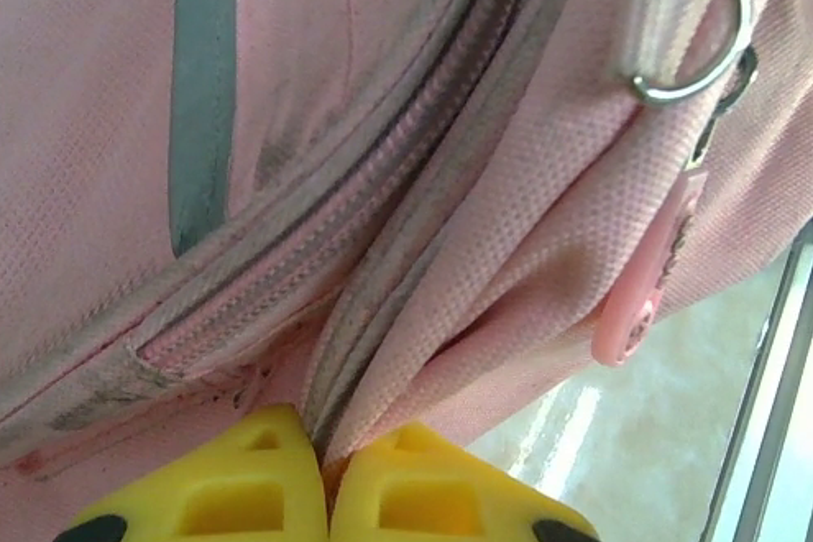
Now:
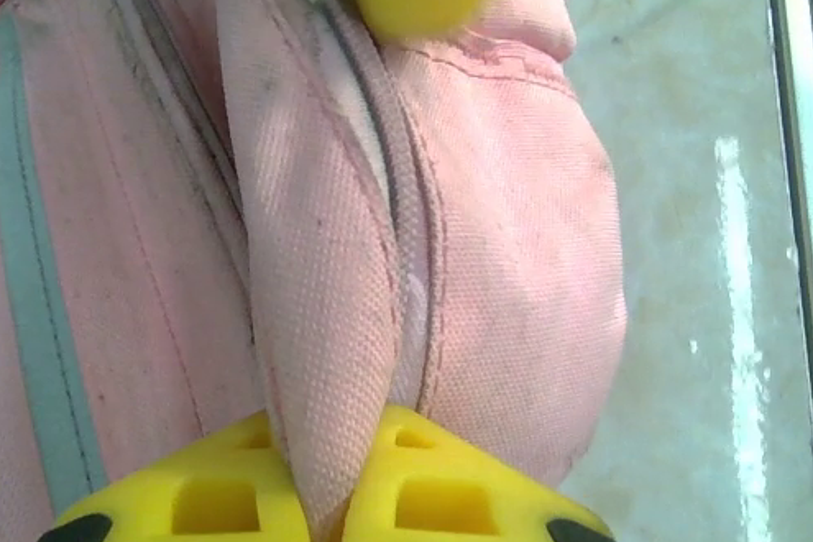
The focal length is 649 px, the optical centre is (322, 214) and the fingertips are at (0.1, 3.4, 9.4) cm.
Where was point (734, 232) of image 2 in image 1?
[671, 472]
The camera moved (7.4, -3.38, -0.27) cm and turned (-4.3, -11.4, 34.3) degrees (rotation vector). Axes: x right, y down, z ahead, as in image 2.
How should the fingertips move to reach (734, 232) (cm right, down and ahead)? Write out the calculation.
Match in image 1: (671, 472)
Lens distortion: small
With the camera's turn undone = (671, 472) rotated by (4.3, 11.4, -34.3) degrees = (935, 142)
Shift in x = 935 - 734 = 201 px
Pixels from centre = 935 - 322 = 613 px
Depth = (focal length · move right - pixels from centre · move ahead) / shift = (649 · 7.4 - 613 · (-0.27)) / 201 = (4802.6 - (-165.51)) / 201 = 4968.11 / 201 = 24.7 cm
Right of the camera ≈ 15.9 cm
Down from the camera ≈ 0.7 cm
Offset = (right, down, depth) - fingertips = (15.9, 0.7, 24.7) - (0.1, 3.4, 9.4) = (15.8, -2.7, 15.3) cm
Between the fingers? no
